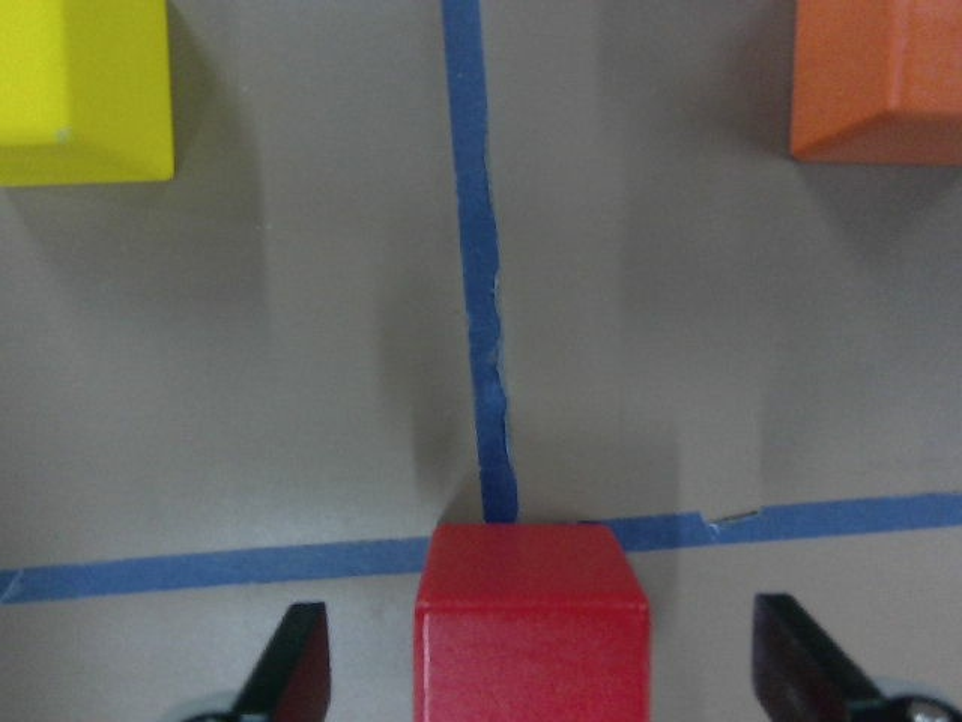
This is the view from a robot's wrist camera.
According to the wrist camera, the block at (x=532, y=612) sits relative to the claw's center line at 0.8 centimetres up.
